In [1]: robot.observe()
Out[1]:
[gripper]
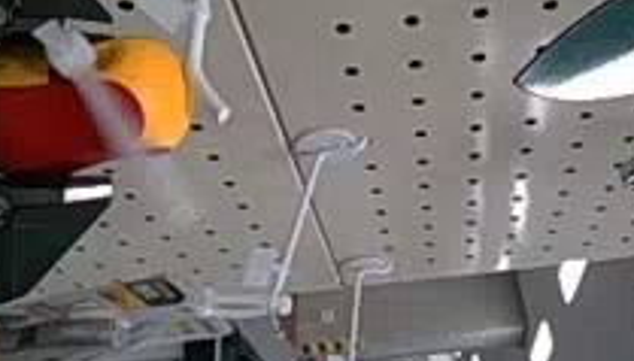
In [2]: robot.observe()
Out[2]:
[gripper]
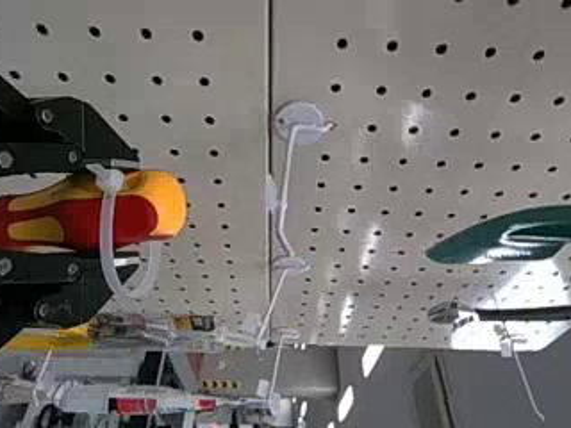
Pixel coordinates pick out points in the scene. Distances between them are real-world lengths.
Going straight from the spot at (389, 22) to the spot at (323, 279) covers 27.4cm.
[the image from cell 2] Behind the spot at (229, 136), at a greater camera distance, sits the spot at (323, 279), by 14.5cm.
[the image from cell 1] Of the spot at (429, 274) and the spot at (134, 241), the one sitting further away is the spot at (429, 274).
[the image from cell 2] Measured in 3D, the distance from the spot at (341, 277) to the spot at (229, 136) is 21.3cm.
